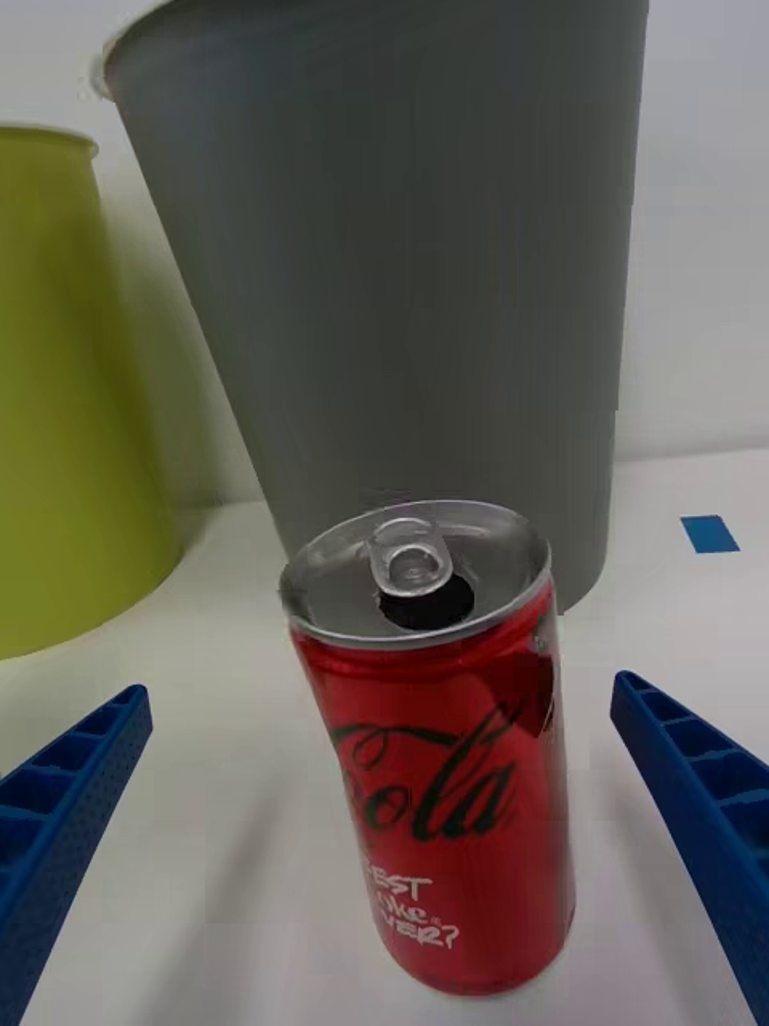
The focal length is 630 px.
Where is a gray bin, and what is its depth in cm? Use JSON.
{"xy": [417, 242], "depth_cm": 18.8}
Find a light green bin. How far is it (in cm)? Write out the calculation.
Position in the image: (66, 403)
Edges: (89, 141), (89, 630)
Apparent size = 630 - 141 = 489 px
Physical size ≈ 24.8 cm
Distance from the camera = focal length * physical size / apparent size = 630 * 24.8 / 489 = 32.0 cm
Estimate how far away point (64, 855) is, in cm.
10.4
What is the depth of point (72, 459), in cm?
30.5
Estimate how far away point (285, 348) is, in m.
0.21
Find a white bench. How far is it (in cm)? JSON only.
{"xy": [225, 609], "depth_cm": 32.6}
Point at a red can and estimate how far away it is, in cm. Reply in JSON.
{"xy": [438, 754], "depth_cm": 10.9}
